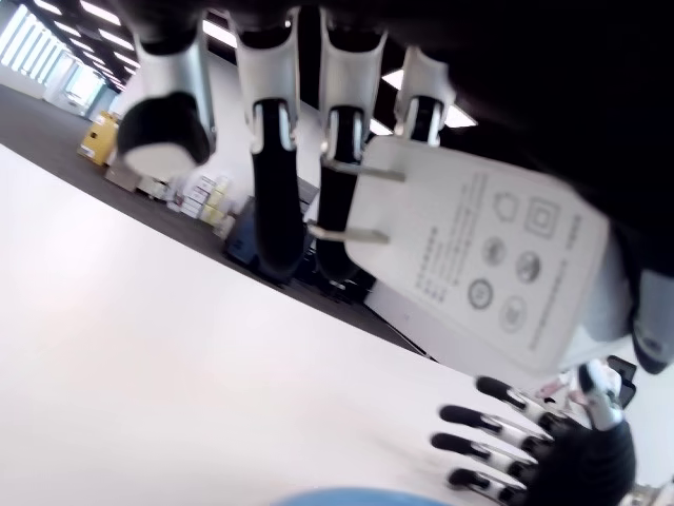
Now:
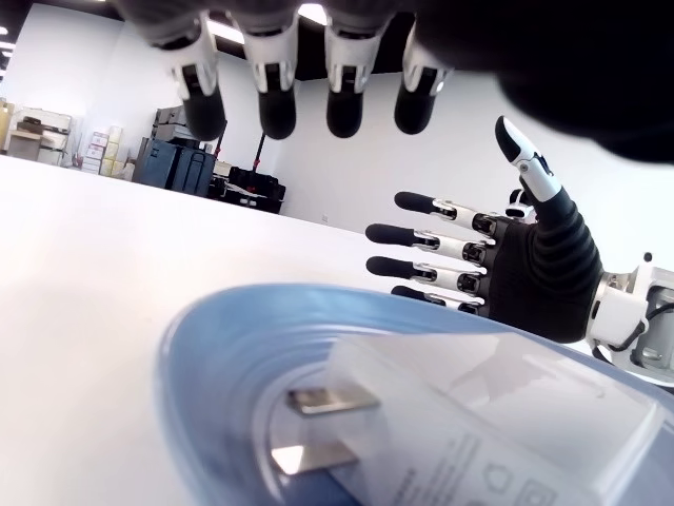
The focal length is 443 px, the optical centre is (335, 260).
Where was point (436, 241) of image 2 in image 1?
[500, 428]
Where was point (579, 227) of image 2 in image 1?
[623, 453]
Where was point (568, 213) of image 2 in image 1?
[621, 441]
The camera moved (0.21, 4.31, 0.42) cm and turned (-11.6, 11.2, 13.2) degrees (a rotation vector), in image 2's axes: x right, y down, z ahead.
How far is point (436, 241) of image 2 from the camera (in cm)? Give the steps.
Same point in image 1: (500, 428)
Lens distortion: too large to triangulate
Estimated depth ≈ 27.1 cm
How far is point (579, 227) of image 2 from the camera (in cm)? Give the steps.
Same point in image 1: (623, 453)
Lens distortion: too large to triangulate
Estimated depth ≈ 18.3 cm
